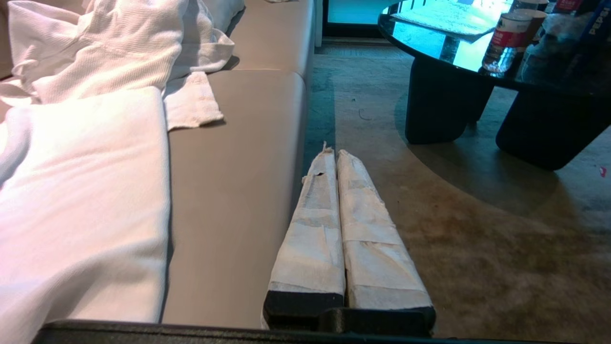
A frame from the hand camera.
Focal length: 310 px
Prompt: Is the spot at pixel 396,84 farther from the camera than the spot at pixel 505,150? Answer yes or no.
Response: yes

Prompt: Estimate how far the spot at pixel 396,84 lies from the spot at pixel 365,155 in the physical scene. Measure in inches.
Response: about 25.5 inches

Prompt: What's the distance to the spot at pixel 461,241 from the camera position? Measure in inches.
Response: about 35.1 inches

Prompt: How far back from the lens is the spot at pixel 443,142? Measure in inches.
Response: about 48.8 inches

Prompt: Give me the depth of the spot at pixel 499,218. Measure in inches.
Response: about 37.6 inches

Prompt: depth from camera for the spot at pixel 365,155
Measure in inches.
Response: about 46.3 inches

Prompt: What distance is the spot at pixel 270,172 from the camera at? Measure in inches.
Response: about 18.1 inches

